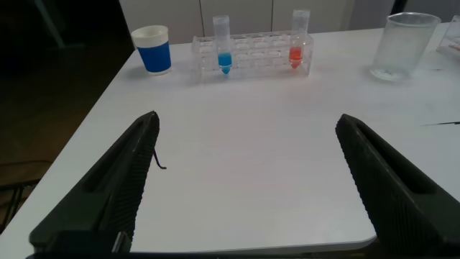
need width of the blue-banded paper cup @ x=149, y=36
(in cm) 6.2 centimeters
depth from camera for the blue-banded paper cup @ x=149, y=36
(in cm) 51.4 centimeters
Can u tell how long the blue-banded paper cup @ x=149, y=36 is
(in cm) 10.5 centimeters
